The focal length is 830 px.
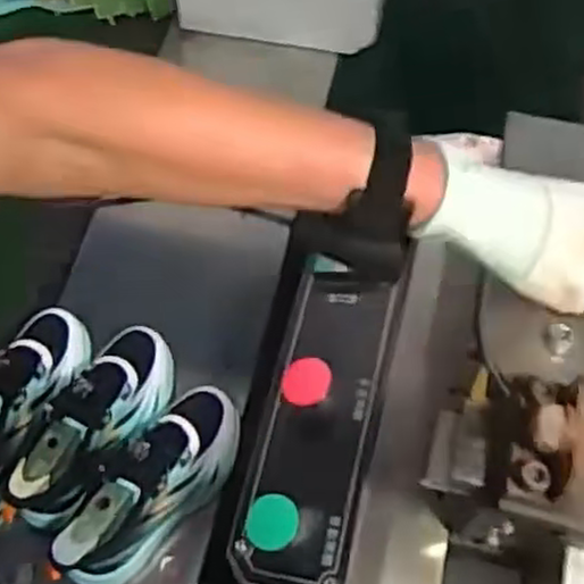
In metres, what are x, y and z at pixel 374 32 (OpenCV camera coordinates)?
(0.108, -0.341, 1.091)

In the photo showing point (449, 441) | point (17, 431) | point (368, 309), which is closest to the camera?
point (449, 441)

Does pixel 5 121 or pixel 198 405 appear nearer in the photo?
pixel 5 121

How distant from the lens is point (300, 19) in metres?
1.076

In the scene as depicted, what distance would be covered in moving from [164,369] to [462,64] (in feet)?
1.849

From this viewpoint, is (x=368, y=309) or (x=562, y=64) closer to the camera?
(x=368, y=309)

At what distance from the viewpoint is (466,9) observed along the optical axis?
3.483 ft

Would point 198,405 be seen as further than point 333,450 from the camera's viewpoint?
Yes

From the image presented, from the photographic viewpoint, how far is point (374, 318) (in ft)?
2.286

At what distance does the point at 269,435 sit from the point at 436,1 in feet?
2.225

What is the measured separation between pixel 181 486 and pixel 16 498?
152 millimetres

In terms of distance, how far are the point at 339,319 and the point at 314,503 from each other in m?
0.159

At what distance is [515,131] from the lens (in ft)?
2.099

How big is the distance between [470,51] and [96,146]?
783 mm

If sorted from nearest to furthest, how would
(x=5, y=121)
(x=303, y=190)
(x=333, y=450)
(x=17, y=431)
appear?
(x=5, y=121), (x=303, y=190), (x=333, y=450), (x=17, y=431)

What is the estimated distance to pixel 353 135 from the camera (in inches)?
17.44

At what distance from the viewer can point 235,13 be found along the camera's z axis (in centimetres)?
107.1

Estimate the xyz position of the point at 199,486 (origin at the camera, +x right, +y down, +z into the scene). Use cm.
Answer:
(-9.0, 18.8, 80.4)

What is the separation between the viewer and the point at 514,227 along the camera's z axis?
45.1 cm

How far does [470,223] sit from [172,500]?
46.0cm

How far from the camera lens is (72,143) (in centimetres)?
40.6

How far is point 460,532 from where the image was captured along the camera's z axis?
0.589 m

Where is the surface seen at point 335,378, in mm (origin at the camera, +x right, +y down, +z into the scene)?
(35, 69, 669)
